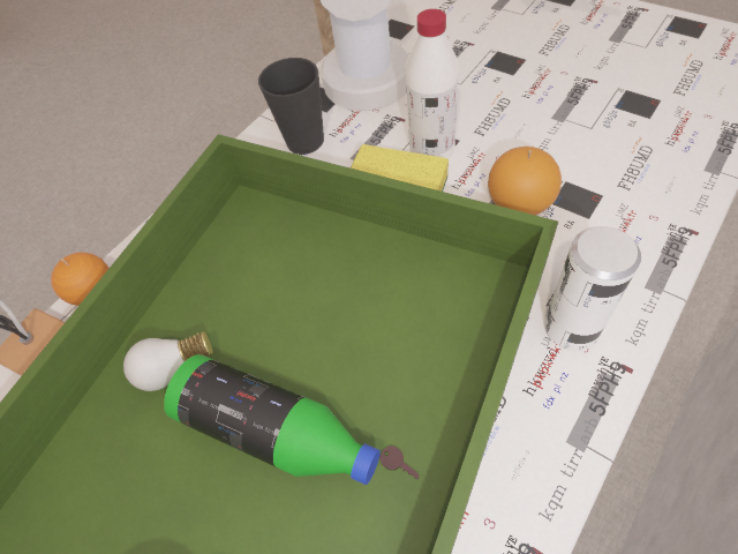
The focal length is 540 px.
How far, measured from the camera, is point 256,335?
0.566 m

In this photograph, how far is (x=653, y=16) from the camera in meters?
0.799

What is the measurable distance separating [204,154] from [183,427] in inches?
12.05

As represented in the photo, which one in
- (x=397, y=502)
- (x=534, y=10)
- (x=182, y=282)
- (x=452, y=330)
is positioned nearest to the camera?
(x=397, y=502)

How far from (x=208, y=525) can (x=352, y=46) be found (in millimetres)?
574

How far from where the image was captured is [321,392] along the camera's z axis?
1.718 feet

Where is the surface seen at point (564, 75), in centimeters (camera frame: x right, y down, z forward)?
(27.2, -28.0, 74.7)

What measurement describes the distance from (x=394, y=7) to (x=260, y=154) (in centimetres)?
43.5

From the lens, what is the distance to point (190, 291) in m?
0.606

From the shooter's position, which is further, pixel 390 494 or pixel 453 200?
pixel 453 200

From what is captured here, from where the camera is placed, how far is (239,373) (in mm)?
487

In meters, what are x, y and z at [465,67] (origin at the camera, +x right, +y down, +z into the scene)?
(0.140, -0.303, 0.778)

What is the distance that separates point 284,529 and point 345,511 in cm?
5.4

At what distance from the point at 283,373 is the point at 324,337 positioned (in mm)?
55

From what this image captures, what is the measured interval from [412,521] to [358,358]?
0.159m

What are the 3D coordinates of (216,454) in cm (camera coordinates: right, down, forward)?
(-14.3, 16.5, 50.1)

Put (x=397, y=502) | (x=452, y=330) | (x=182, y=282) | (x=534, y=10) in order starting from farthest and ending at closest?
(x=534, y=10) > (x=182, y=282) > (x=452, y=330) > (x=397, y=502)

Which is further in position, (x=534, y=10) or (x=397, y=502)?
(x=534, y=10)

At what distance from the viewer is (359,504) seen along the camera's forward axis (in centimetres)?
46.4

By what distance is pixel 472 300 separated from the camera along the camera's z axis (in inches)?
22.16

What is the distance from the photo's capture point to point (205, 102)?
2.190 m

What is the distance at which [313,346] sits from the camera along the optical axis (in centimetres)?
55.2
